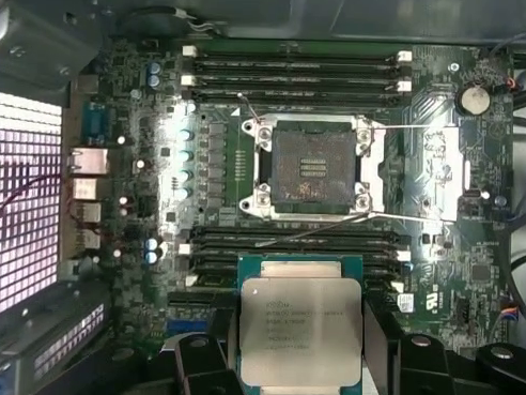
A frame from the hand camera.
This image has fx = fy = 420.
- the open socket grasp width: 9 centimetres
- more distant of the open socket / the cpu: the open socket
